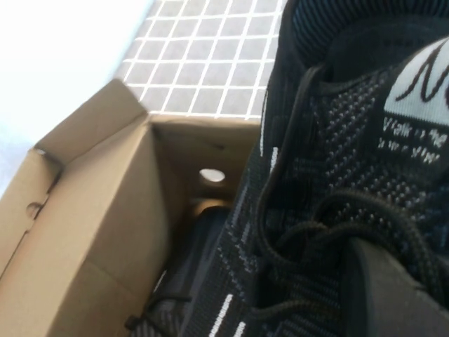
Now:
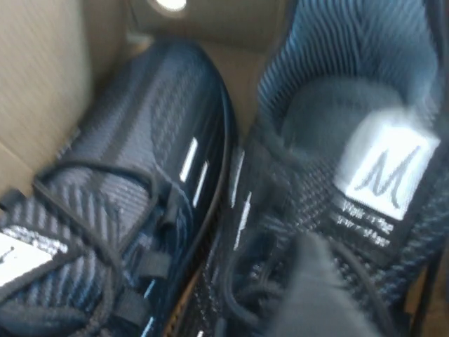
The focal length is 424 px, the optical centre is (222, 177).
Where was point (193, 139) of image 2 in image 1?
hidden
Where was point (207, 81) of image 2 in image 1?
hidden
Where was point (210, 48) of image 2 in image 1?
hidden
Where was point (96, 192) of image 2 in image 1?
[179, 315]
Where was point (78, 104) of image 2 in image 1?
[163, 252]
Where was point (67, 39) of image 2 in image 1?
[156, 217]
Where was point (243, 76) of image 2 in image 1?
hidden
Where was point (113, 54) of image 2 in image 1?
[181, 214]
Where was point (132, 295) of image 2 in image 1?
on the gripper
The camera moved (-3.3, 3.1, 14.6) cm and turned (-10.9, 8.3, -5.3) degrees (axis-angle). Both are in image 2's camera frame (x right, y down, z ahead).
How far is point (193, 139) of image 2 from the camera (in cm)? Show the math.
In image 1: hidden, so can't triangulate
Depth by eye ≈ 21.3 cm
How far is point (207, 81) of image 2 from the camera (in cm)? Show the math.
In image 1: hidden, so can't triangulate
Depth by eye ≈ 23.5 cm
